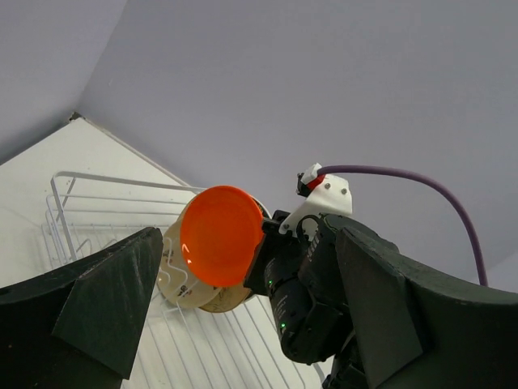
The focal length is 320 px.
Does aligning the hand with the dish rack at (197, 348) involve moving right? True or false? False.
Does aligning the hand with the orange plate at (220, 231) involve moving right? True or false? False.
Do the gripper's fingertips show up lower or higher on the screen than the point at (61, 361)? Higher.
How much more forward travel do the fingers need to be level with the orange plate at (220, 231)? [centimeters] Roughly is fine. About 18 cm.
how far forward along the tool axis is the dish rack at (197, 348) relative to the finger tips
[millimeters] About 47 mm.
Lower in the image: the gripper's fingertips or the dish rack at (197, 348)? The dish rack at (197, 348).
